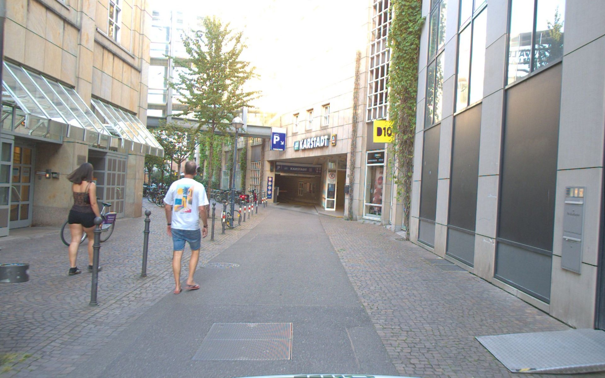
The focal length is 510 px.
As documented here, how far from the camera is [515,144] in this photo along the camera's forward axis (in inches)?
314

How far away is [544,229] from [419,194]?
7816mm

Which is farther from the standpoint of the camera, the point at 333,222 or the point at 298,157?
the point at 298,157

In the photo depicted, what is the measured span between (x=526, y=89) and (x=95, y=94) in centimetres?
1288

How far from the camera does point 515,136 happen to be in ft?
26.2

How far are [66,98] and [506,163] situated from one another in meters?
12.0

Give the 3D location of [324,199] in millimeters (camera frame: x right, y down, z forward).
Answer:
(1181, 928, 35805)

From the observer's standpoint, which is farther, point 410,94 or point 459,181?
point 410,94

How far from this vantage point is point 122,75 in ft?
58.7

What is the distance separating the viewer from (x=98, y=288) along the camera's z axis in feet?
20.9

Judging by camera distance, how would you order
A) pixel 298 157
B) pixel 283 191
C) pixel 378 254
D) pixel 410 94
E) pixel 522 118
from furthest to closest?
1. pixel 283 191
2. pixel 298 157
3. pixel 410 94
4. pixel 378 254
5. pixel 522 118

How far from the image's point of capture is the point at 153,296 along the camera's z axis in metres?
7.23

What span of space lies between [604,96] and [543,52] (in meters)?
1.78

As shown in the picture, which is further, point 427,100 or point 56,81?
point 427,100

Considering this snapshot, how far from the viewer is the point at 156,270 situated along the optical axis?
357 inches

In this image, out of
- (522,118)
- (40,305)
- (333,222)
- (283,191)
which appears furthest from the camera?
(283,191)

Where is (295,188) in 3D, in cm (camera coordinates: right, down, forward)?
(-111, 23, 4731)

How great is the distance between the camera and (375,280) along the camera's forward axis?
862 cm

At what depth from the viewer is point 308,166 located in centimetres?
3947

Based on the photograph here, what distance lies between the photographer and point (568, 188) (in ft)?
20.3

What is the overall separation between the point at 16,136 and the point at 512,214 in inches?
438

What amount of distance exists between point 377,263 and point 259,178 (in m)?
31.8

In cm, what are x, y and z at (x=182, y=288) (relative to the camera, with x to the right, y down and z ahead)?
(-177, 138, 722)
